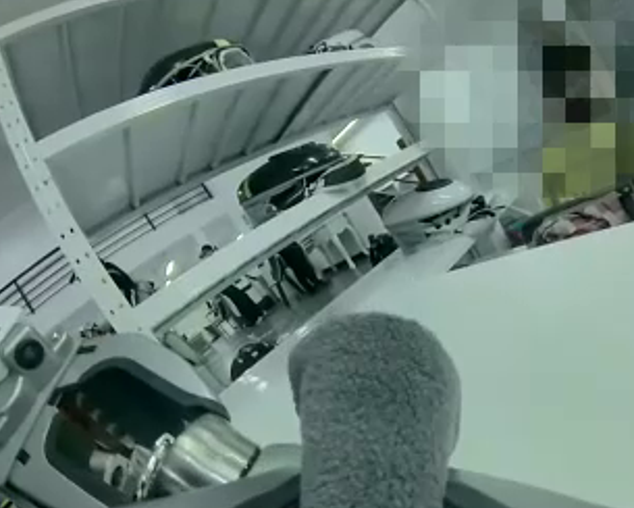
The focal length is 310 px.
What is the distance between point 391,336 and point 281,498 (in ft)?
0.168

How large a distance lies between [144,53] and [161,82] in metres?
0.413

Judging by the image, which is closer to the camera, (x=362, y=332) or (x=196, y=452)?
(x=362, y=332)

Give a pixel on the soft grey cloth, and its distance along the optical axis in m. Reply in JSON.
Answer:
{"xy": [371, 396], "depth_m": 0.068}

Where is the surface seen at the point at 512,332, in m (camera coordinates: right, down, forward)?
(0.194, 0.074, 0.269)

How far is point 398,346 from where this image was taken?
7.6 centimetres

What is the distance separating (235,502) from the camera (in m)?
0.065

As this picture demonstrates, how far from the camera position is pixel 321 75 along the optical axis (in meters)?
1.157

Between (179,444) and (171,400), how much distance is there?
0.035 m

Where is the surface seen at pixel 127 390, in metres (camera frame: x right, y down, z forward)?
(-0.116, 0.076, 0.167)

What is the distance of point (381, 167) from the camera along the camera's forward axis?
3.245 ft

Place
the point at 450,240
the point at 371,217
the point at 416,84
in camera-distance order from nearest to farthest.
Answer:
1. the point at 450,240
2. the point at 416,84
3. the point at 371,217

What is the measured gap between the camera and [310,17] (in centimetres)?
143.0

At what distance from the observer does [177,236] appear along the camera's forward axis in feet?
21.536

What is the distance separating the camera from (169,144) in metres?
0.977

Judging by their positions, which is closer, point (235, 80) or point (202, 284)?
point (202, 284)

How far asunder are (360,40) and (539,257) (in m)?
1.392

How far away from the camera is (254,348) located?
143.2 centimetres
